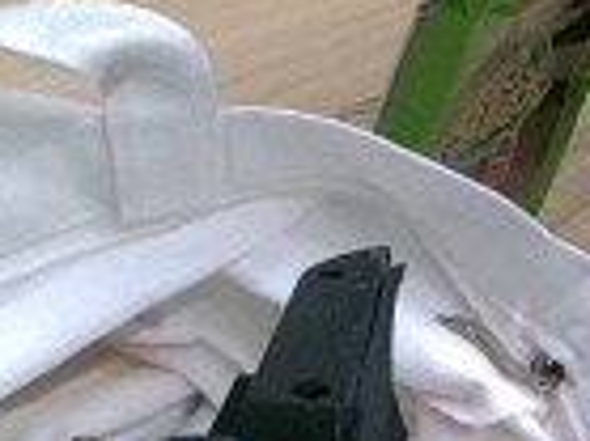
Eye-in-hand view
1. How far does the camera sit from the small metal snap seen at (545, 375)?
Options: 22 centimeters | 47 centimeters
22 centimeters
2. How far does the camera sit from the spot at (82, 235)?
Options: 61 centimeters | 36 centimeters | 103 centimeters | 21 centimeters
21 centimeters
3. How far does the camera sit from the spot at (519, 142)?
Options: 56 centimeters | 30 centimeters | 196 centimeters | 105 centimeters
30 centimeters
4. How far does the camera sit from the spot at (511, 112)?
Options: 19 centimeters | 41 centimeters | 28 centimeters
28 centimeters
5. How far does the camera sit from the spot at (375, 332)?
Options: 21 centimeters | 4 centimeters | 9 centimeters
9 centimeters
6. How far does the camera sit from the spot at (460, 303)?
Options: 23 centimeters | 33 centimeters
23 centimeters
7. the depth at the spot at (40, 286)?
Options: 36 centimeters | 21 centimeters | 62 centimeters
21 centimeters
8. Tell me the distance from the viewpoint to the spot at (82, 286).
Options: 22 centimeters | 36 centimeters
22 centimeters
